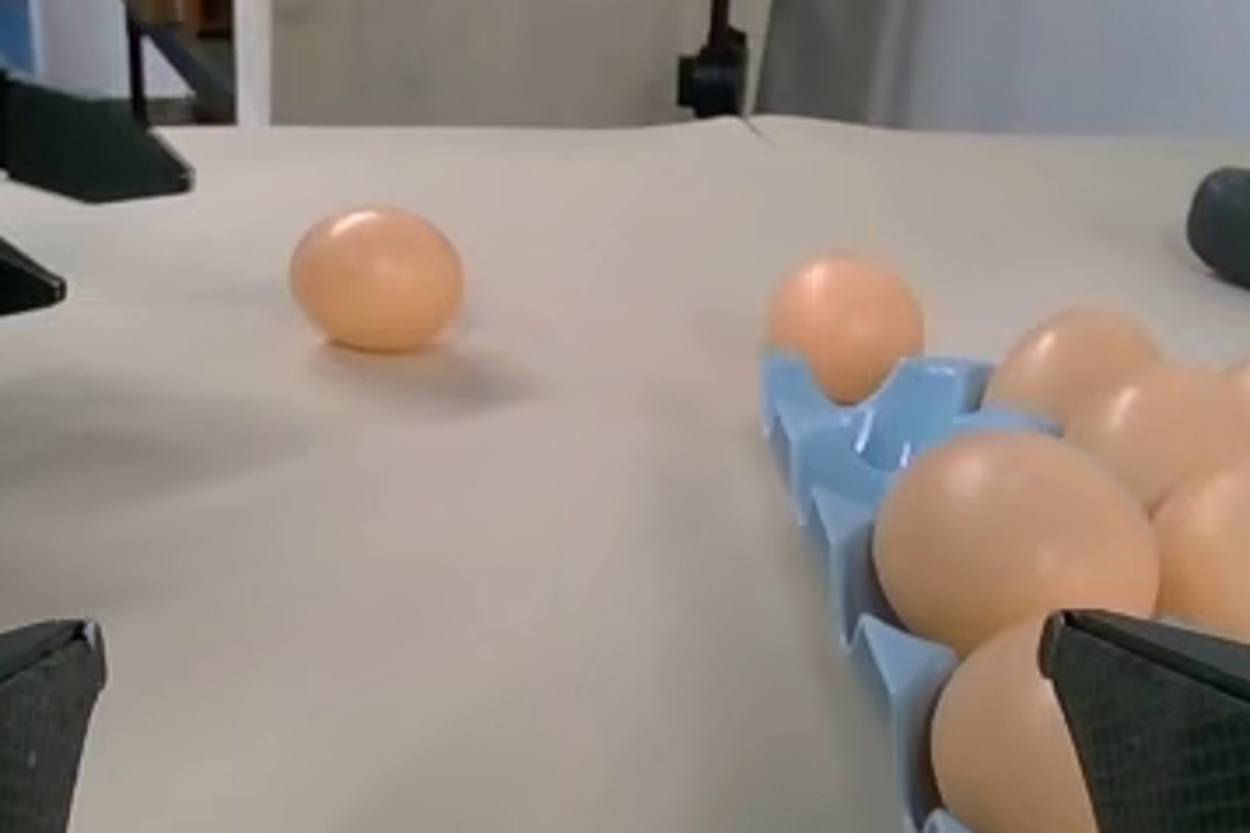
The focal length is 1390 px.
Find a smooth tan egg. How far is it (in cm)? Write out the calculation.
Location: (1003, 526)
Edge pixels: (877, 563), (1137, 506)
Apparent size = sqrt((1137 - 877)^2 + (563 - 506)^2) = 266 px
Actual size ≈ 4.3 cm
Distance from the camera = focal length * actual size / apparent size = 1390 * 4.3 / 266 = 22.5 cm
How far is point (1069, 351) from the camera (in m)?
0.311
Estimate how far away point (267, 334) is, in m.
0.411
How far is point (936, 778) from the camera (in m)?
0.200
